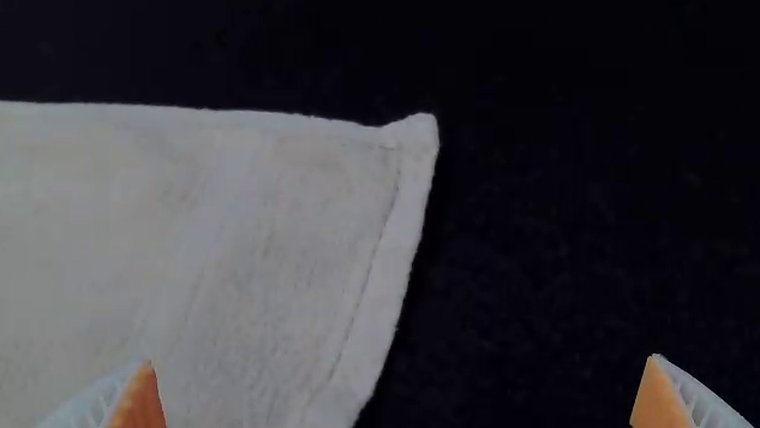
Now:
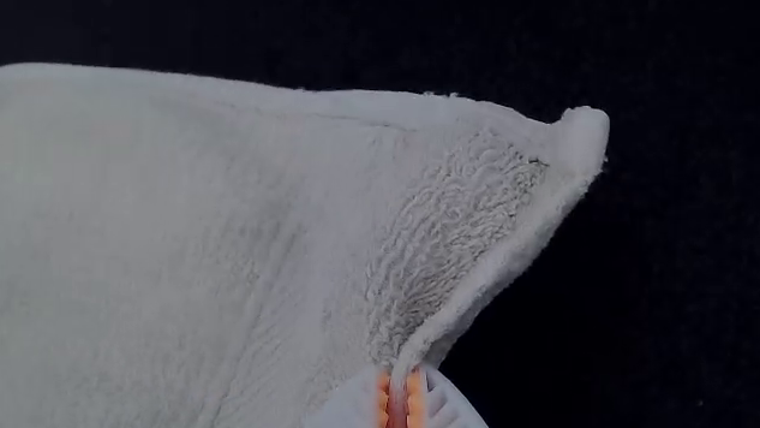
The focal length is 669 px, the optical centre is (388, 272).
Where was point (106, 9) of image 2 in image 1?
[49, 56]
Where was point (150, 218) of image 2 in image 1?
[98, 197]
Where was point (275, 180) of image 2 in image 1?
[181, 163]
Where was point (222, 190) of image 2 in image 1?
[147, 173]
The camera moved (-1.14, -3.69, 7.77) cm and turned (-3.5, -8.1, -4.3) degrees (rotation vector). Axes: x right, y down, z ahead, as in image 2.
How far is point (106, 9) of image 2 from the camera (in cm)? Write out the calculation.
Match in image 1: (49, 56)
Lens distortion: too large to triangulate
Estimated depth ≈ 24.2 cm
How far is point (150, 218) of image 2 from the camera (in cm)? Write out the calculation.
Match in image 1: (98, 197)
Lens distortion: too large to triangulate
Estimated depth ≈ 17.4 cm
